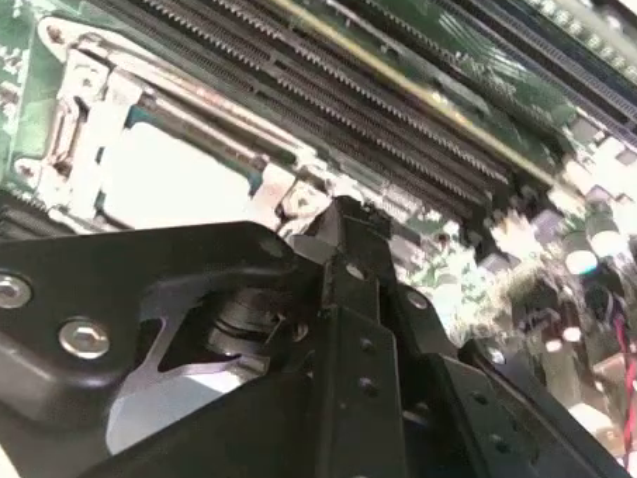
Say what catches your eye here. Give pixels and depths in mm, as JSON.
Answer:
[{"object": "cpu cover", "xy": [97, 110], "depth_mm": 159}]

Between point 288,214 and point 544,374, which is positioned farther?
point 544,374

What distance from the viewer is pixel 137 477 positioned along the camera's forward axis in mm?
59

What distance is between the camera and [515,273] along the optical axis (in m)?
0.183

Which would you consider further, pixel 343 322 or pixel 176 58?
pixel 176 58

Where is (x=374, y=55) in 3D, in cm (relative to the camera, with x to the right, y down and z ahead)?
(1.4, -4.5, 14.0)

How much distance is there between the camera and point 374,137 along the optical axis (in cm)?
15.6

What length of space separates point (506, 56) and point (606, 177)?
0.047m

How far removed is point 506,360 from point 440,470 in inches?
1.71

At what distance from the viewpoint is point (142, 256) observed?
0.290 feet

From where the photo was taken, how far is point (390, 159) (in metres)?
0.158

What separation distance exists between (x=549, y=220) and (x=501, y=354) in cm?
4.4

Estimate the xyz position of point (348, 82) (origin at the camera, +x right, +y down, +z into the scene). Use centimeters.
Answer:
(0.8, -4.0, 14.5)

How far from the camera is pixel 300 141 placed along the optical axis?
0.161 m

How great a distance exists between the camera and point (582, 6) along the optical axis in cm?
6.0

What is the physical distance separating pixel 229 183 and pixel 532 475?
0.388 ft

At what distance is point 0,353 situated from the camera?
0.063m
